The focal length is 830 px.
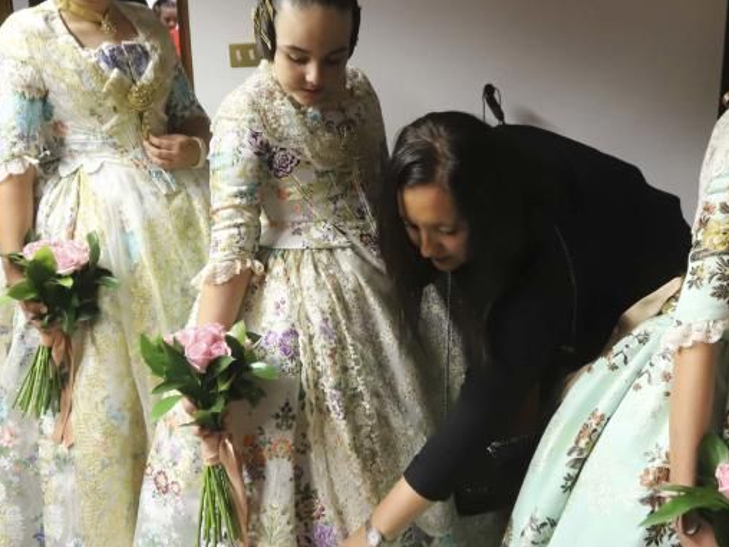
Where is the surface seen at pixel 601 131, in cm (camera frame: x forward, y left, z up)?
(262, -76, 45)

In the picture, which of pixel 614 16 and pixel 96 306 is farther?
pixel 614 16

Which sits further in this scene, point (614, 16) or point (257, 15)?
point (614, 16)

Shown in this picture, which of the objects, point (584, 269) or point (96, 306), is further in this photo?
point (96, 306)

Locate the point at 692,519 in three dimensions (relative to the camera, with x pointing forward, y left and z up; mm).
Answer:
(1010, -399, -298)

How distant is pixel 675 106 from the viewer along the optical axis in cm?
258

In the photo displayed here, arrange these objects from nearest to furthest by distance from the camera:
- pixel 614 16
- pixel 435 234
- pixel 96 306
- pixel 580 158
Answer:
pixel 435 234 < pixel 580 158 < pixel 96 306 < pixel 614 16

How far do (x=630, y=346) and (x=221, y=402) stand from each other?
620mm

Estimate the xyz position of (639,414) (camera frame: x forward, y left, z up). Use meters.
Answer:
(1.16, -0.38, -0.20)

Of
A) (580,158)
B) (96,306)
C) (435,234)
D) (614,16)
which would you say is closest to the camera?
(435,234)

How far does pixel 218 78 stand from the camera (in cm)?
269

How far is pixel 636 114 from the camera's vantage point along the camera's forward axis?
2.59m

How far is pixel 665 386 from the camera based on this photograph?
1.15 meters

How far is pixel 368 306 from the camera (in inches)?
56.2

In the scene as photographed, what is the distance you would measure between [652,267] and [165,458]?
91 cm

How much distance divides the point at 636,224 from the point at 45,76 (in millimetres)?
1168

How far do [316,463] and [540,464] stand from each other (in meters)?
0.37

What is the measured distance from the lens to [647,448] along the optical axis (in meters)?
1.14

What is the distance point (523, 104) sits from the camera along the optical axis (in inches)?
103

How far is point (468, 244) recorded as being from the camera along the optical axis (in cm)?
115

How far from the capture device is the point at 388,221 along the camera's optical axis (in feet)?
4.04

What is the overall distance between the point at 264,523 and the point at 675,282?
764 mm

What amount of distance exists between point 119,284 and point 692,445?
3.72 feet
